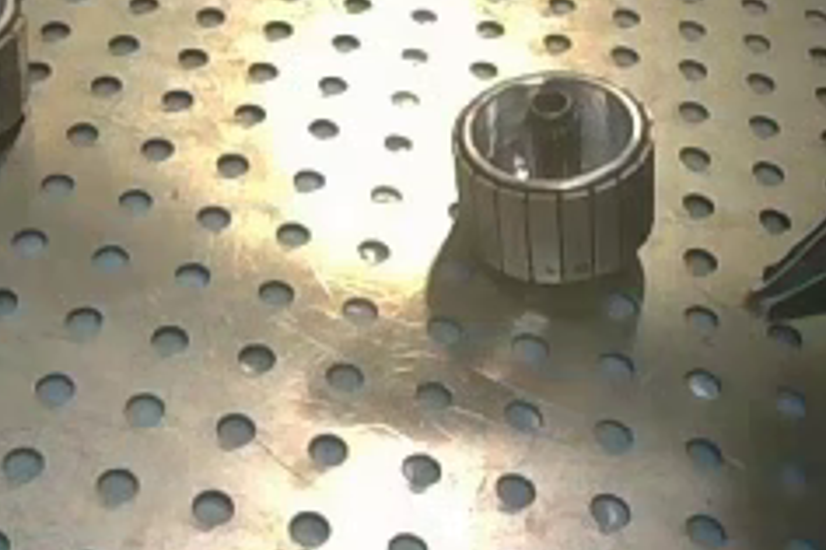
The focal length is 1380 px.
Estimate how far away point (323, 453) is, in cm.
22.4
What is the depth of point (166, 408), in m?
0.229
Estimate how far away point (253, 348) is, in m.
0.240
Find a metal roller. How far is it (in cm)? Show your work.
Pixel: (554, 148)
Opposite edges: (554, 75), (554, 282)
Apparent size = 282 - 75 = 207 px
True size ≈ 3.8 cm
Depth = focal length × true size / apparent size = 1380 × 3.8 / 207 = 25.3 cm
